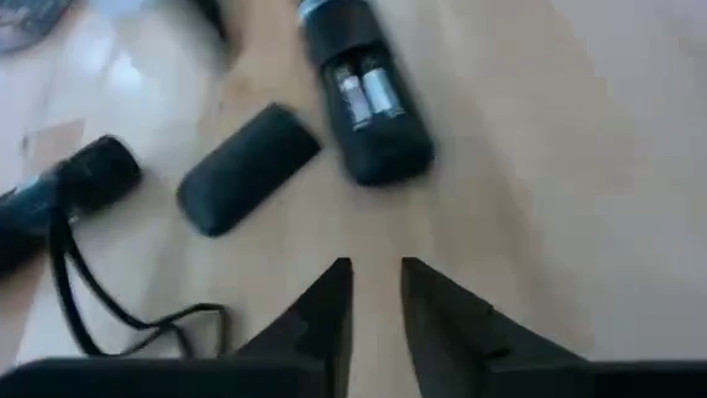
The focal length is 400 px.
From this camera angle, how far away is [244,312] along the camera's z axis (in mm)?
159

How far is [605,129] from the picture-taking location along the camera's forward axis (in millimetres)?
168

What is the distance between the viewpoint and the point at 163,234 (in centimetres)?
18.8

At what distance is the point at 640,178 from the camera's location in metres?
0.154

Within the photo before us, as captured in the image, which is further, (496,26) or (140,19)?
(140,19)

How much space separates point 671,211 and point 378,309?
0.364 ft

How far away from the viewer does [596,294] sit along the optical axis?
0.137 metres

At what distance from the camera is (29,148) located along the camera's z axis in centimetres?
24.4

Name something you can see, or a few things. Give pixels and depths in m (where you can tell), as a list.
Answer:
- cord [61,265]
- black remote [362,95]: 0.183 m

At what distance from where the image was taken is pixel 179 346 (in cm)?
15.4

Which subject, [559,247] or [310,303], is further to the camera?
[559,247]

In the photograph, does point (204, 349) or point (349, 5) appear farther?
point (349, 5)

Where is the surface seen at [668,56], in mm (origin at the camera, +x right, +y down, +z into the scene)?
(138, -63, 179)

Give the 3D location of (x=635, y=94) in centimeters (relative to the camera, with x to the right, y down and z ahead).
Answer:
(12.0, -4.4, 17.3)

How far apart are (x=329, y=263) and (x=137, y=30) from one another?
244mm

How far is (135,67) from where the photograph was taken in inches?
10.40

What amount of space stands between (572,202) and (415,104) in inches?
3.01

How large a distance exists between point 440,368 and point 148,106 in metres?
0.234
